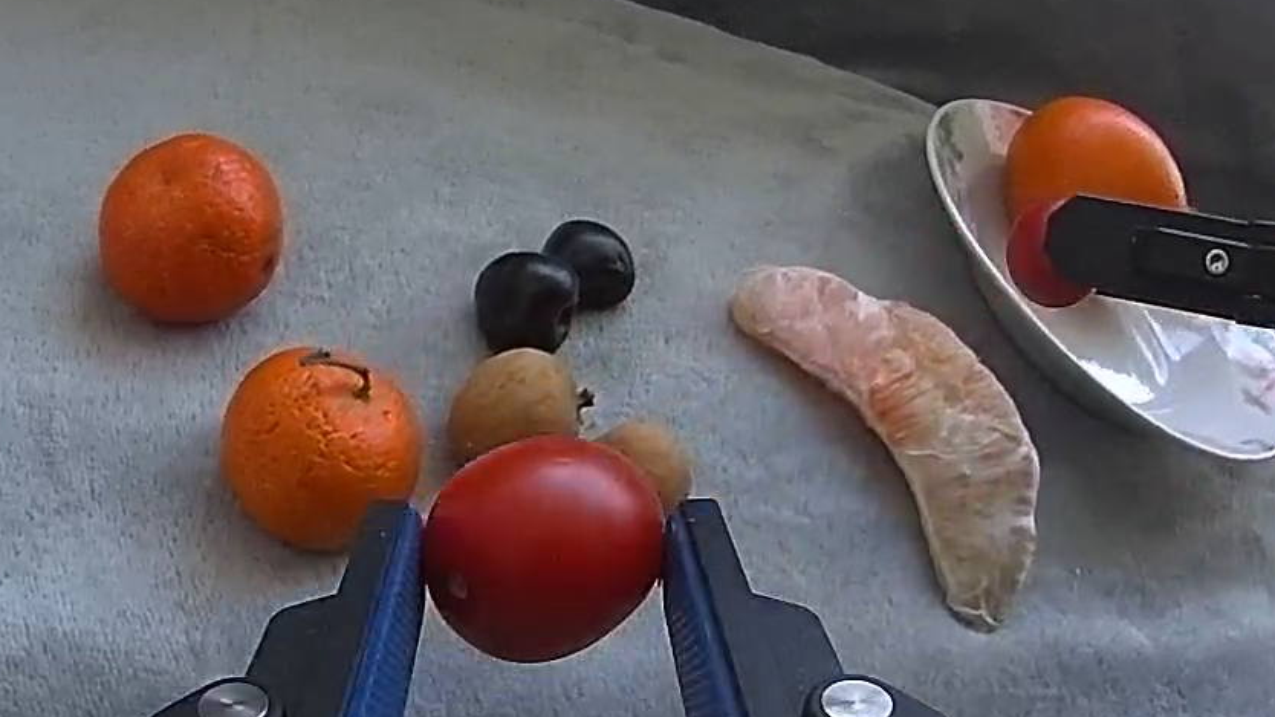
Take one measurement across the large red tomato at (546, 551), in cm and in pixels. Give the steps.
True size ≈ 2.8 cm
Opposite edges: (495, 449), (592, 642)
Size in pixels = sqrt((592 - 495)^2 + (642 - 449)^2) = 216 px
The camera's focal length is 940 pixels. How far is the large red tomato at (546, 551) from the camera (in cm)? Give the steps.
Distance from the camera = focal length * true size / size in pixels = 940 * 2.8 / 216 = 12.2 cm
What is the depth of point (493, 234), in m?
0.241
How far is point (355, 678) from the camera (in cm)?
8.4
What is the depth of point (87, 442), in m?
0.162
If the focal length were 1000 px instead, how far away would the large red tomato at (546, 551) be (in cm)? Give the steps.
Distance from the camera = focal length * true size / size in pixels = 1000 * 2.8 / 216 = 13.0 cm
